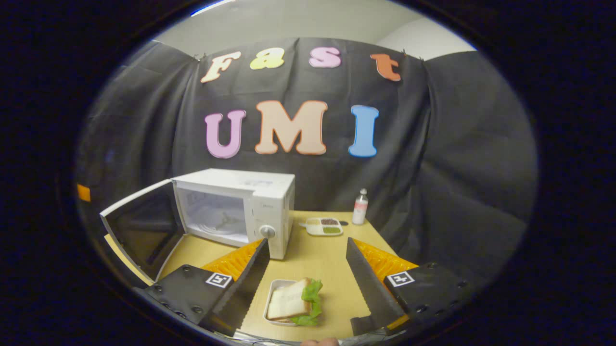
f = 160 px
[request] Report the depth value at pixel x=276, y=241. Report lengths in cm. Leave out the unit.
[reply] 37.7
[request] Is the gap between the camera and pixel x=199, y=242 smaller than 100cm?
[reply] Yes
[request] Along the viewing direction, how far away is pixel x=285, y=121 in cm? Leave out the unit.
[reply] 71.7
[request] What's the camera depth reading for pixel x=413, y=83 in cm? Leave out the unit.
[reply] 63.3
